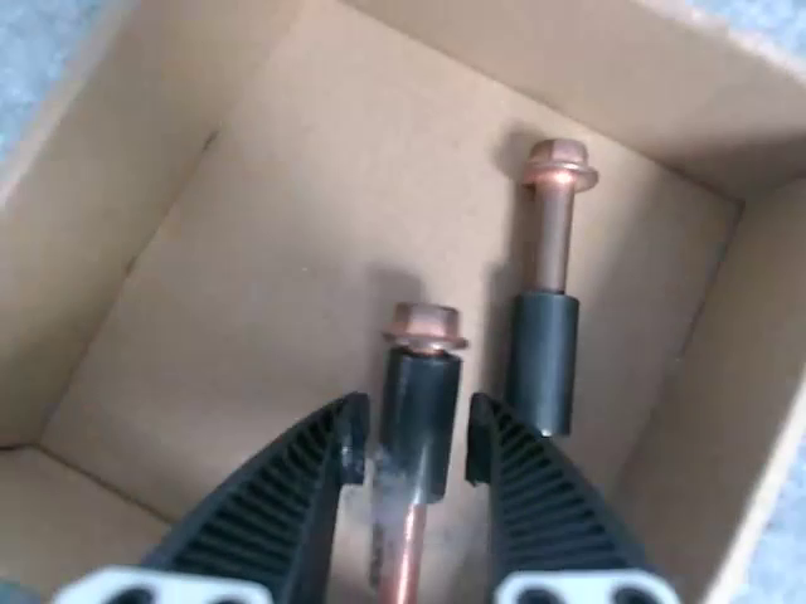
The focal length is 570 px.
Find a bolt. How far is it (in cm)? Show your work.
Location: (558, 175)
Opposite edges: (533, 289), (570, 140)
Size in pixels = sqrt((570 - 533)^2 + (289 - 140)^2) = 154 px
Physical size ≈ 3.9 cm
Depth = focal length * physical size / size in pixels = 570 * 3.9 / 154 = 14.4 cm
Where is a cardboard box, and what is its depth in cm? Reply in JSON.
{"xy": [247, 175], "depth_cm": 15.7}
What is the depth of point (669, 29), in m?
0.120
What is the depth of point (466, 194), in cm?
15.7
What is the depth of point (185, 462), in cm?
14.6
